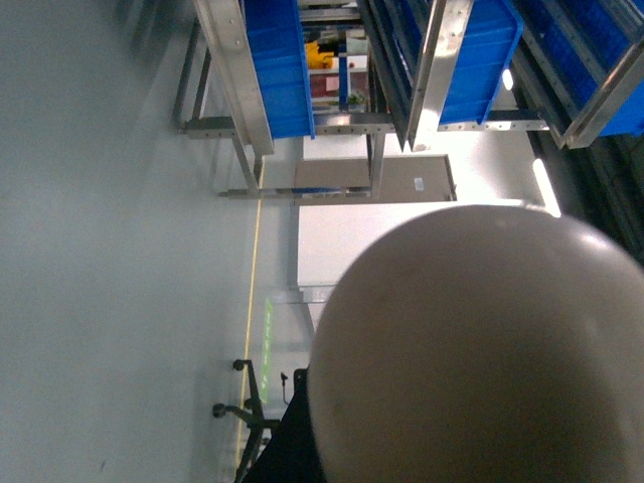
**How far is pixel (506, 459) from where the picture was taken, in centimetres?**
Approx. 7.5 centimetres.

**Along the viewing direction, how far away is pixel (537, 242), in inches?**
Approx. 3.5 inches.

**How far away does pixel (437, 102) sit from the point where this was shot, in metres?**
Approx. 1.239 metres.

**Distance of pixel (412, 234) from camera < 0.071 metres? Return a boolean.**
False

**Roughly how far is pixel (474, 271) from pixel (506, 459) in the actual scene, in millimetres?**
Approx. 36 millimetres.

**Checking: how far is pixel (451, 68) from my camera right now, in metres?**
Approx. 1.127 metres.

